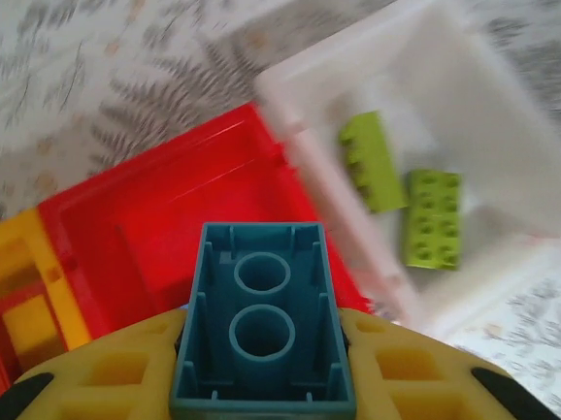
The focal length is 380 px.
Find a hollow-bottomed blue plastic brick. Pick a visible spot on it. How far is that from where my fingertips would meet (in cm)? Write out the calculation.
Where the fingertips would meet: pixel (261, 329), depth ~ 9.4 cm
Hollow-bottomed blue plastic brick: pixel (238, 354), depth ~ 7.2 cm
Forward = object depth - fingertip depth = 7.2 - 9.4 = -2.2 cm
Right of the fingertips ~ -0.5 cm
Down from the fingertips ~ -0.3 cm
Total distance = sqrt(forward**2 + right**2 + down**2) = sqrt((-2.2)**2 + (-0.5)**2 + (-0.3)**2) = 2.3 cm
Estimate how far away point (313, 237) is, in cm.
9.7
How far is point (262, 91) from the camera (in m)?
0.197
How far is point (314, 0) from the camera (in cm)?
29.2
